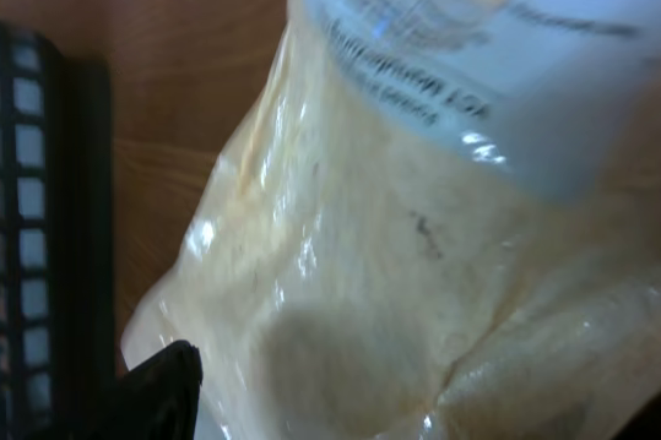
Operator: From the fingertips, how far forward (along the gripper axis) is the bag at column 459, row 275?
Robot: about 2.0 centimetres
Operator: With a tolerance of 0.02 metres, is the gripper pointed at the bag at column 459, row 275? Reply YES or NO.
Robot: NO
